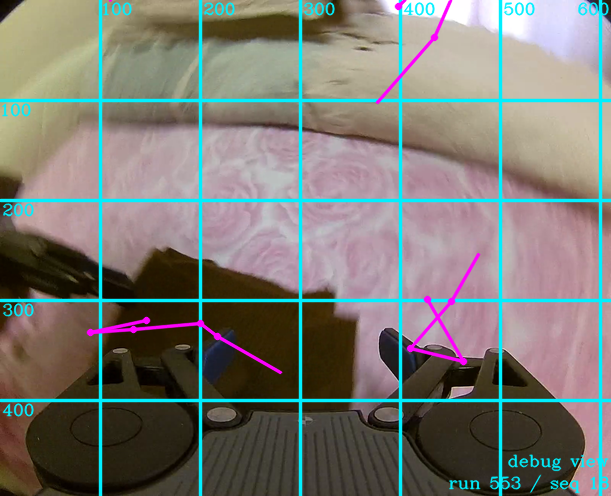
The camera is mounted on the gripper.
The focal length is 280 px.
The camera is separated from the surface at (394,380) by 22.8 centimeters.
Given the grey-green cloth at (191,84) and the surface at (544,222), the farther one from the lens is the grey-green cloth at (191,84).
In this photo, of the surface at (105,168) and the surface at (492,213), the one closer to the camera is the surface at (492,213).
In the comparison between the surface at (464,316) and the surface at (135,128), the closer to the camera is the surface at (464,316).
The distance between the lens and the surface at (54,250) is 16.7 centimeters.
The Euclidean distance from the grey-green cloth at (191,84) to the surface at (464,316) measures 58.4 centimeters.
